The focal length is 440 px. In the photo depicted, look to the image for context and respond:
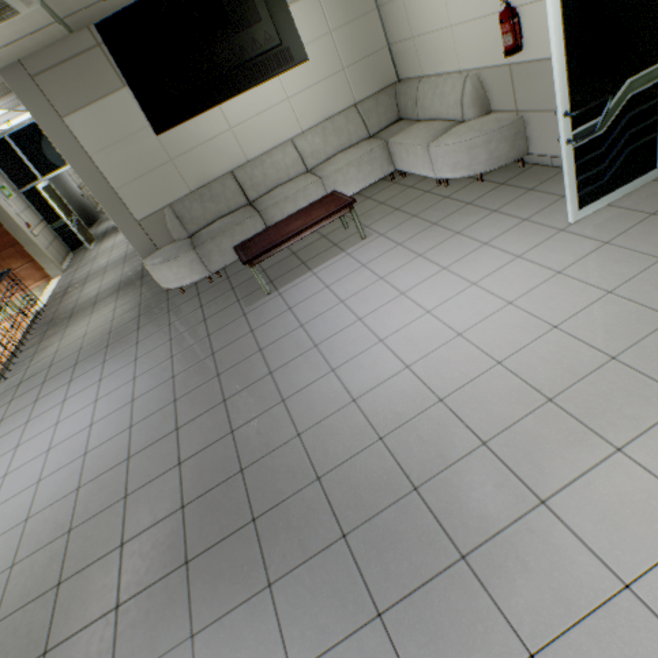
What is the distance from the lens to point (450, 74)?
20.1 ft

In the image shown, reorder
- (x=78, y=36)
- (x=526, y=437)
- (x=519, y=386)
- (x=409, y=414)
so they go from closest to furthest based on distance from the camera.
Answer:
(x=526, y=437) < (x=519, y=386) < (x=409, y=414) < (x=78, y=36)

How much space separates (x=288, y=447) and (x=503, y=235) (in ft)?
9.82

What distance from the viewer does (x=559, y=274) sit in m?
3.51

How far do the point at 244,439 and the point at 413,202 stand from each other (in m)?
4.08

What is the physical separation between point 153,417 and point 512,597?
12.1ft

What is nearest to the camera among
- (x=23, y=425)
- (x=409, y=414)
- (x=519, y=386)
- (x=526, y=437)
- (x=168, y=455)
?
(x=526, y=437)

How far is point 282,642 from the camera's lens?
2.14 metres

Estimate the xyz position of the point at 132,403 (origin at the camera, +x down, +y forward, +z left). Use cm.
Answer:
(84, 488, 211)

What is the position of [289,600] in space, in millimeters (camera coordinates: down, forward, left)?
(1489, 2300, 210)

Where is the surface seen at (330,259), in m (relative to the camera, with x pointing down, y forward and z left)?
(-0.87, 5.72, -0.04)

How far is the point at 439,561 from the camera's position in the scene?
6.91ft

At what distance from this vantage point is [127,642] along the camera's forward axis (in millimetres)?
2538

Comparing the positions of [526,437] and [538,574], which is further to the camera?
[526,437]

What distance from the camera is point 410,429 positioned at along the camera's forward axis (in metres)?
2.88

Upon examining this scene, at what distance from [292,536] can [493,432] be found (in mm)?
1398

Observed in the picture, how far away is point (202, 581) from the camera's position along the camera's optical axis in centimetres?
265

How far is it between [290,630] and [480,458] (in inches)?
54.6

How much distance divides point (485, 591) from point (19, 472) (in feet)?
16.0

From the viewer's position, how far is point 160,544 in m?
3.05

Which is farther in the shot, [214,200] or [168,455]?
[214,200]

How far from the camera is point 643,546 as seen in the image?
1764 mm
